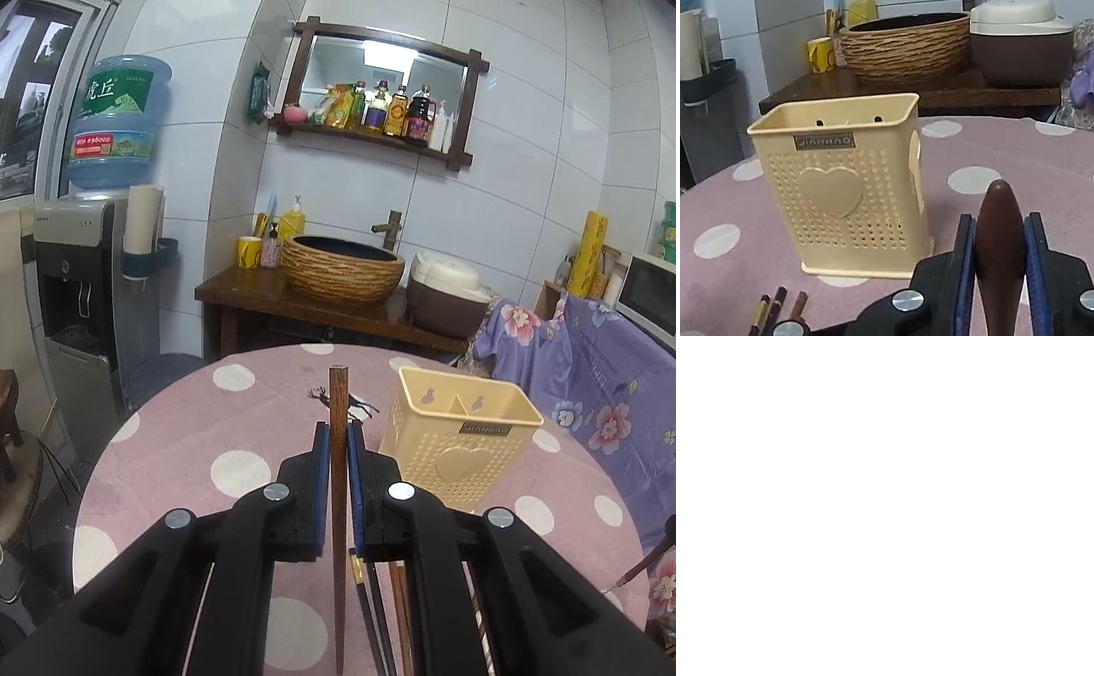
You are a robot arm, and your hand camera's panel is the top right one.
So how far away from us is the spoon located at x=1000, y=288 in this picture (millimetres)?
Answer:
108 millimetres
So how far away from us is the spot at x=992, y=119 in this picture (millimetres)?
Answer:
662 millimetres
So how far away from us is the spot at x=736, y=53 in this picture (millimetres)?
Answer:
1078 millimetres
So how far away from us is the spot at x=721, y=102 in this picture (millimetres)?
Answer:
1109 millimetres
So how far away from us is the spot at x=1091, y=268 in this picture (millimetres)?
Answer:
309 millimetres
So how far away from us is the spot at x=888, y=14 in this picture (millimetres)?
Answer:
1281 millimetres
